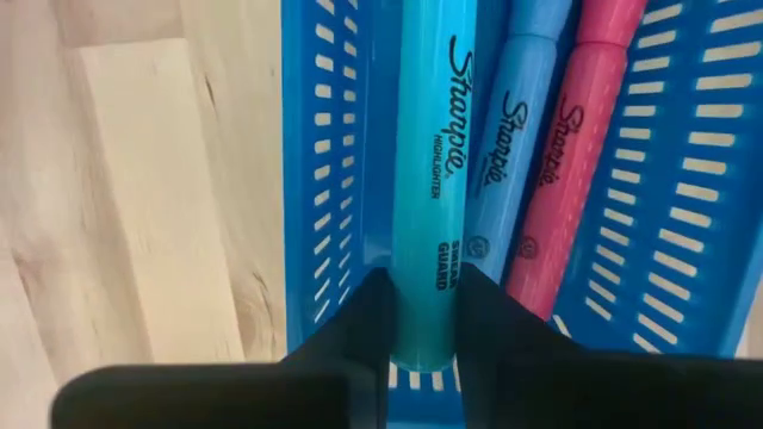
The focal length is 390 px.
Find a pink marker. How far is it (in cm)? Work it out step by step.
Position in the image: (610, 18)
Endpoints: (546, 144), (596, 159)
Apparent size = sqrt((596 - 546)^2 + (159 - 144)^2) = 52 px
True size: about 1.6 cm
Depth = focal length * true size / apparent size = 390 * 1.6 / 52 = 12.0 cm
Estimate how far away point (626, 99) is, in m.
0.13
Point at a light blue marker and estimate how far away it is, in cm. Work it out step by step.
Position in the image: (518, 97)
Endpoints: (486, 129), (534, 141)
Apparent size = sqrt((534 - 486)^2 + (141 - 129)^2) = 49 px
True size: about 1.6 cm
Depth = focal length * true size / apparent size = 390 * 1.6 / 49 = 12.7 cm
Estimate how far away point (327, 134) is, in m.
0.10
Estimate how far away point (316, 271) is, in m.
0.10
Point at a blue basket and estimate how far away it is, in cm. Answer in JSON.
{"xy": [663, 275], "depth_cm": 11.3}
